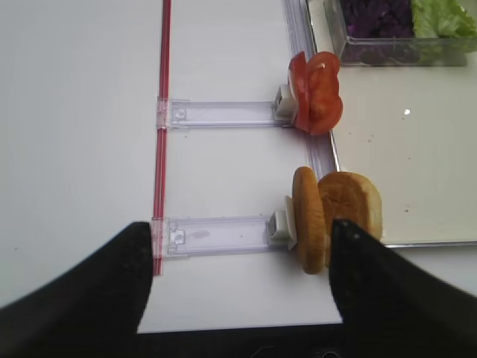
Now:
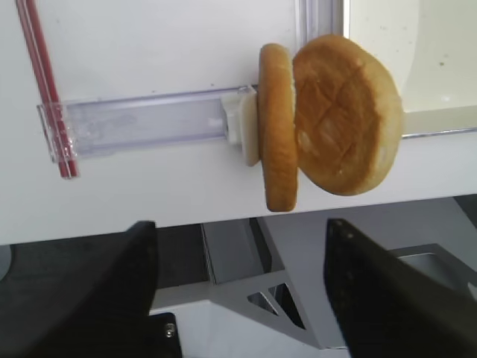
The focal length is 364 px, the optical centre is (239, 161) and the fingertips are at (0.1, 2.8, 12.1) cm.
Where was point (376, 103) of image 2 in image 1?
[362, 187]
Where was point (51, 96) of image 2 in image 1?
[159, 214]
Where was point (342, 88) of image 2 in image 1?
[342, 191]
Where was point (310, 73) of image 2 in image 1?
[323, 194]
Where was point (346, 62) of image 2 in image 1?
[341, 176]
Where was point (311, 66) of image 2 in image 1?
[323, 190]
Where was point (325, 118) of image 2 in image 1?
[336, 214]
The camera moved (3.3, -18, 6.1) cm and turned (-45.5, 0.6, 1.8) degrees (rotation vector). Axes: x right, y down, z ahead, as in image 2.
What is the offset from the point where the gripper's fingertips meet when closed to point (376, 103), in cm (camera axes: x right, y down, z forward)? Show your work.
Same point in image 1: (362, 187)
Lens distortion: small
With the camera's turn undone = (362, 187) rotated by (45.5, -0.6, -1.8) degrees = (393, -166)
Parallax in y = -166 − 103 = -269 px
Pixels from centre = -166 − 161 = -327 px
Depth = (focal length × move down − pixels from centre × move ahead) / parallax = (364 × (-18) − (-327) × 6.1) / (-269) = (-6552 − (-1994.7)) / (-269) = -4557.3 / (-269) = 16.9 cm
Right of the camera = (x − centre x) × depth / focal length = (376 − 239) × 16.9 / 364 = 6.4 cm
Down from the camera = (y − centre y) × depth / focal length = (103 − 161) × 16.9 / 364 = -2.7 cm
Offset = (right, down, depth) − fingertips = (6.4, -2.7, 16.9) − (0.1, 2.8, 12.1) = (6.3, -5.5, 4.8) cm
Is that point where the fingertips would close? no
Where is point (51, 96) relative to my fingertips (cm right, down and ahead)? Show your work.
Same point in image 1: (159, 214)
Lens distortion: small
With the camera's turn undone = (159, 214) rotated by (45.5, -0.6, -1.8) degrees = (132, -112)
Parallax in y = -112 − 96 = -208 px
Pixels from centre = -112 − 161 = -273 px
Depth = (focal length × move down − pixels from centre × move ahead) / parallax = (364 × (-18) − (-273) × 6.1) / (-208) = (-6552 − (-1665.3)) / (-208) = -4886.7 / (-208) = 23.5 cm
Right of the camera = (x − centre x) × depth / focal length = (51 − 239) × 23.5 / 364 = -12.1 cm
Down from the camera = (y − centre y) × depth / focal length = (96 − 161) × 23.5 / 364 = -4.2 cm
Offset = (right, down, depth) − fingertips = (-12.1, -4.2, 23.5) − (0.1, 2.8, 12.1) = (-12.2, -7.0, 11.4) cm
Is that point where the fingertips would close? no
